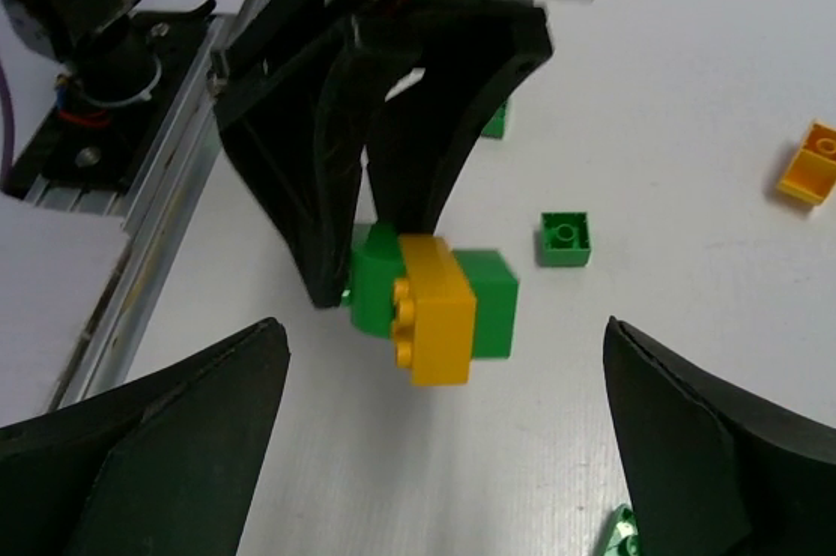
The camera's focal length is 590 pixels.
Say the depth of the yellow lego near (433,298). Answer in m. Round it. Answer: It's about 0.19 metres away.
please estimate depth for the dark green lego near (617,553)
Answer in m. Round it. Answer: It's roughly 0.31 metres from the lens.
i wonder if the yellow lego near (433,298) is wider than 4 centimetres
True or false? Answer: False
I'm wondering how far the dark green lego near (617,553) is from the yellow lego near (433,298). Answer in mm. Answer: Around 209 millimetres.
